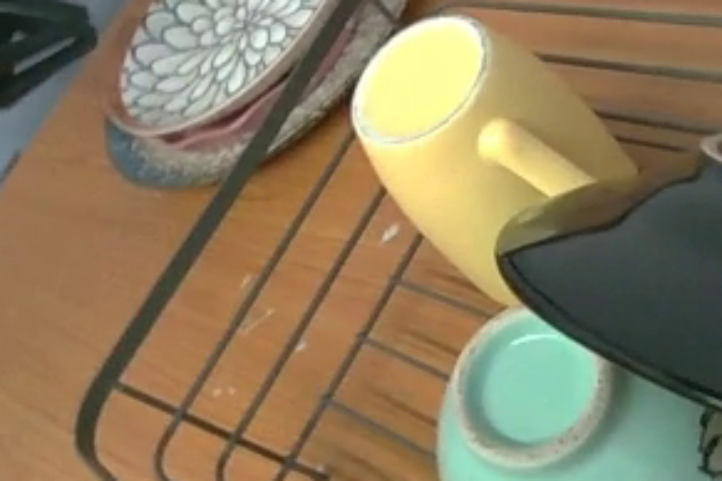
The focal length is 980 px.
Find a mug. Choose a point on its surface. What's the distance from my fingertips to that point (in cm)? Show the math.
Where the fingertips would meet: at (314, 442), depth ≈ 9.6 cm
Mug: at (475, 135), depth ≈ 32.4 cm
Forward = object depth - fingertip depth = 32.4 - 9.6 = 22.8 cm
Right of the fingertips ≈ 5.7 cm
Down from the fingertips ≈ -2.5 cm
Straight-line distance = sqrt(forward^2 + right^2 + down^2) = sqrt(22.8^2 + 5.7^2 + (-2.5)^2) = 23.6 cm
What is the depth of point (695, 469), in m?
0.273
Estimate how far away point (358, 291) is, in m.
0.476
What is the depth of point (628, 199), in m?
0.230
